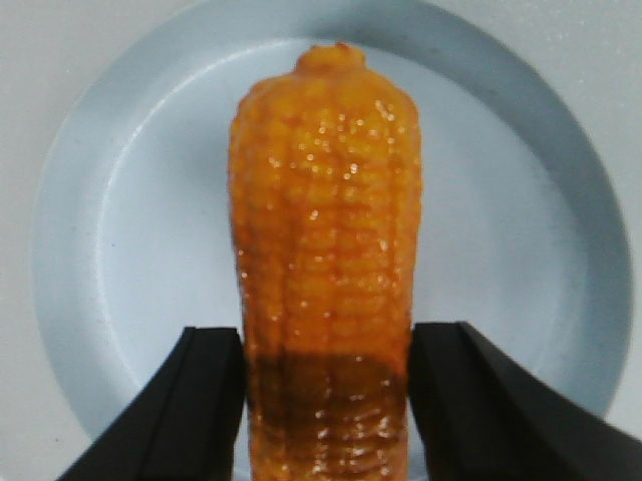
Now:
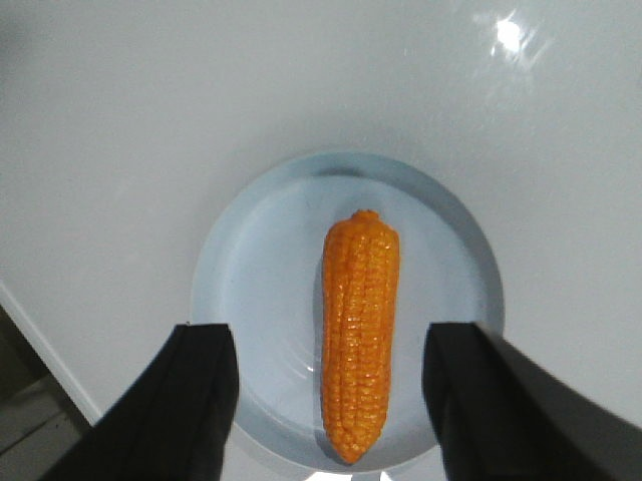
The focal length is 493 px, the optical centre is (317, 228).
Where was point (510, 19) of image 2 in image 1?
out of view
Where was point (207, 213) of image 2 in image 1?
[57, 127]
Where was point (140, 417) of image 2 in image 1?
on the gripper
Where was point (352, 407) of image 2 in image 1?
out of view
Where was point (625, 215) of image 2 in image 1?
out of view
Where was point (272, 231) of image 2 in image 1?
[172, 156]
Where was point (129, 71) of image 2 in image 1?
out of view
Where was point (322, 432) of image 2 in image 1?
out of view
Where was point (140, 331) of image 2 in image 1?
out of view
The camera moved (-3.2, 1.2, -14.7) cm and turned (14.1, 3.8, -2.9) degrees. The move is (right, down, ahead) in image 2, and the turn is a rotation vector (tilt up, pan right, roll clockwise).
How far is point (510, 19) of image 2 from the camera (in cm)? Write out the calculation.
In image 1: out of view, so can't triangulate
Depth ~ 30.9 cm
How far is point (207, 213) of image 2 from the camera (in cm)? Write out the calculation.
In image 1: (57, 127)
Lens distortion: small
Corrected for the turn = (57, 127) rotated by (-14.1, -3.8, 2.9) degrees = (23, 234)
Shift in x = 23 - 207 = -184 px
Pixels from centre = 23 - 317 = -294 px
Depth = (focal length * move right - pixels from centre * move ahead) / shift = (493 * (-3.2) - (-294) * (-14.7)) / (-184) = (-1577.6 - 4321.8) / (-184) = -5899.4 / (-184) = 32.1 cm
